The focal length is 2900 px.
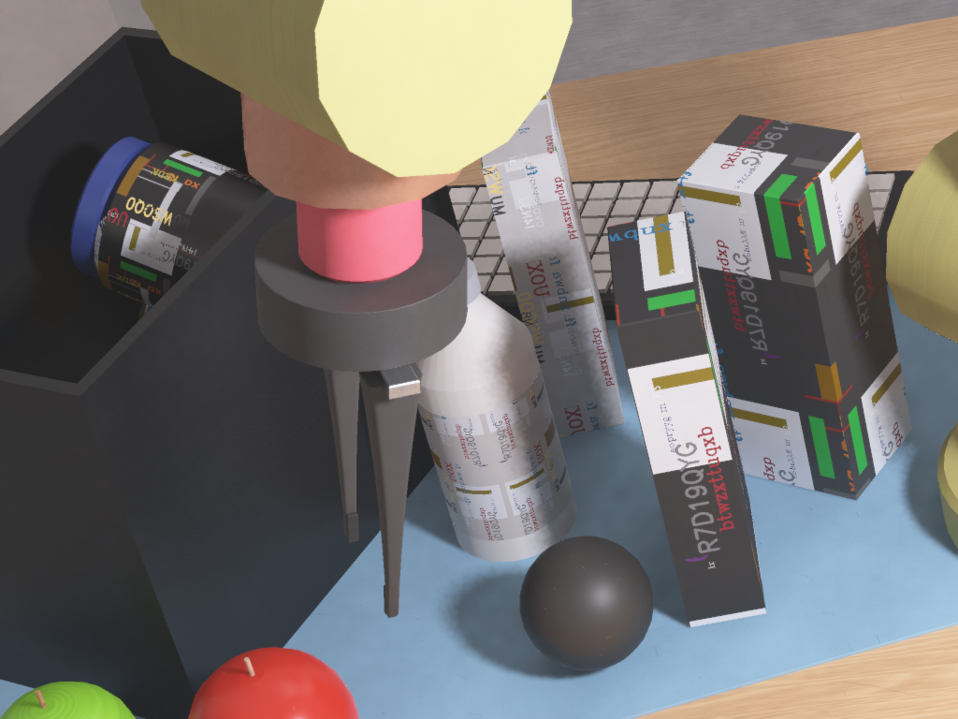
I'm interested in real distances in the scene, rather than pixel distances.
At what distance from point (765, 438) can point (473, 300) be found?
17.8 cm

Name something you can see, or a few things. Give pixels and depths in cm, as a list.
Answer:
- bottle (495, 436): 148.7 cm
- ball (586, 603): 140.8 cm

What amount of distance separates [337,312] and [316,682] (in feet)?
1.185

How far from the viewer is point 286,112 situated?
1.013 m

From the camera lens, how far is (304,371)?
1500mm

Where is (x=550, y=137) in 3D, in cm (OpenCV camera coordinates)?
(3.7, -11.6, 151.8)

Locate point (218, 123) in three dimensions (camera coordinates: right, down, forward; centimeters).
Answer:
(-14.8, -13.4, 164.3)

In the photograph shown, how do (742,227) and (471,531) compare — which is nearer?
(742,227)

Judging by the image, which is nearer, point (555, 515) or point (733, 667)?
point (733, 667)

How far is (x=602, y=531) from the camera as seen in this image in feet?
5.045

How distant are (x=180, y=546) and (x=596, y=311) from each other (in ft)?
0.904

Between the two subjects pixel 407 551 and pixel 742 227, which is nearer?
pixel 742 227

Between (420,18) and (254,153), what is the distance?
10.1 centimetres

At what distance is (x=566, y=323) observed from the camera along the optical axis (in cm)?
156.8

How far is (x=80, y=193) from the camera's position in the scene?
5.336 feet

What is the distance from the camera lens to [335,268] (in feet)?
3.541

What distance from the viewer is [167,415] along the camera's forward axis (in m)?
1.410

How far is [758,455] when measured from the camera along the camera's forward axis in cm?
153.3
